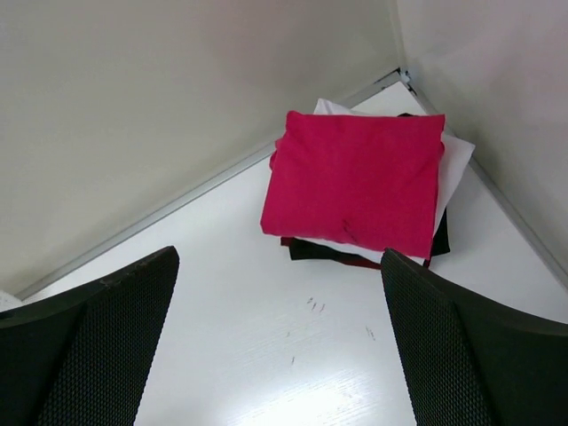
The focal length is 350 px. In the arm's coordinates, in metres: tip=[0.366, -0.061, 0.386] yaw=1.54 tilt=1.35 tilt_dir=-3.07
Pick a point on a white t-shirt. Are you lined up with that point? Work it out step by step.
White t-shirt: at (454, 173)
Spot straight below the gripper: (405, 340)
Error right in the image ~ 0.096 m
Error up in the image ~ 0.179 m
Image right, in the arm's axes = (cos(yaw), sin(yaw)) = (cos(1.54), sin(1.54)) = (0.031, 1.000)
Image up, in the arm's axes = (-sin(yaw), cos(yaw)) = (-1.000, 0.031)
Move = error right * image right + error up * image up = 0.096 * (0.031, 1.000) + 0.179 * (-1.000, 0.031) = (-0.176, 0.102) m
Target = tip + move = (0.366, -0.061) + (-0.176, 0.102) = (0.190, 0.041) m
Distance to move = sqrt((-0.176)**2 + 0.102**2) = 0.203 m
Lined up (within 0.02 m)? 0.203 >= 0.02, so no
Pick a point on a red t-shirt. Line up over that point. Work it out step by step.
Red t-shirt: at (355, 182)
Spot straight below the gripper: (405, 340)
Error right in the image ~ -0.017 m
Error up in the image ~ 0.169 m
Image right, in the arm's axes = (cos(yaw), sin(yaw)) = (cos(1.54), sin(1.54)) = (0.031, 1.000)
Image up, in the arm's axes = (-sin(yaw), cos(yaw)) = (-1.000, 0.031)
Move = error right * image right + error up * image up = -0.017 * (0.031, 1.000) + 0.169 * (-1.000, 0.031) = (-0.170, -0.012) m
Target = tip + move = (0.366, -0.061) + (-0.170, -0.012) = (0.196, -0.073) m
Distance to move = sqrt((-0.170)**2 + (-0.012)**2) = 0.170 m
Lined up before moving (within 0.02 m)? 0.170 >= 0.02, so no
